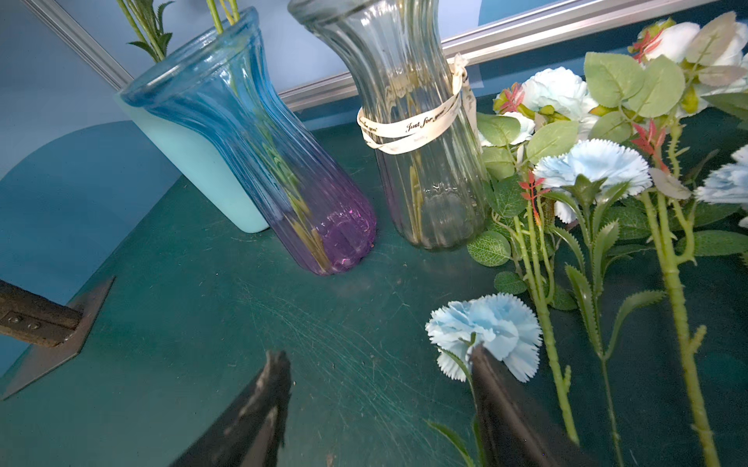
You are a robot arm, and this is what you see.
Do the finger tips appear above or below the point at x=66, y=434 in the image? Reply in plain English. The finger tips appear above the point at x=66, y=434 in the image.
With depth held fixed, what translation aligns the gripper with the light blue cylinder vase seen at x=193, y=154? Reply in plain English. Along its own axes, the gripper should go toward the light blue cylinder vase seen at x=193, y=154 by 220 mm left and 15 mm up.
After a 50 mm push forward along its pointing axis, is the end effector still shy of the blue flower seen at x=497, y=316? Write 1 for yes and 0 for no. 1
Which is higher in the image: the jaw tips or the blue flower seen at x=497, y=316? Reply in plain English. In the image, the blue flower seen at x=497, y=316 appears higher than the jaw tips.
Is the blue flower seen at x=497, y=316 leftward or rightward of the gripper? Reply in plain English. In the photo, the blue flower seen at x=497, y=316 is found to the right of the gripper.
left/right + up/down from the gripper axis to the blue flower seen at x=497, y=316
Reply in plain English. To line the gripper up with the blue flower seen at x=497, y=316 in its own frame, it should move 79 mm right and 40 mm down.
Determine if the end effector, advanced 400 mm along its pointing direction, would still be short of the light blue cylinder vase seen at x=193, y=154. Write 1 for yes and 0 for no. 0
